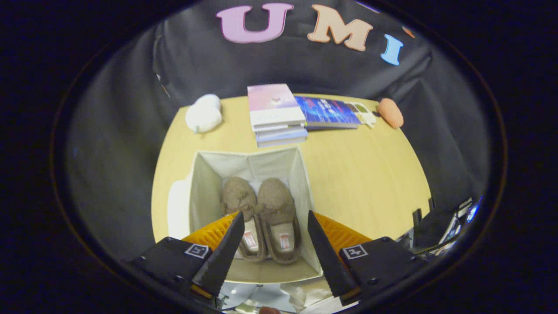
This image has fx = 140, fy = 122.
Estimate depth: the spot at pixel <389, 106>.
0.552 m
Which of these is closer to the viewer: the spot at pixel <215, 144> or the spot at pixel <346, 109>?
the spot at pixel <215, 144>
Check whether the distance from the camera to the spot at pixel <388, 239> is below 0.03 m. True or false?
false
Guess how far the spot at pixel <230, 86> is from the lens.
0.634 m
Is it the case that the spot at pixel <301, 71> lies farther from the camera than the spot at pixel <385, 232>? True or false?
true
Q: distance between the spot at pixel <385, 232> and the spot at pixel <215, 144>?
0.659 m
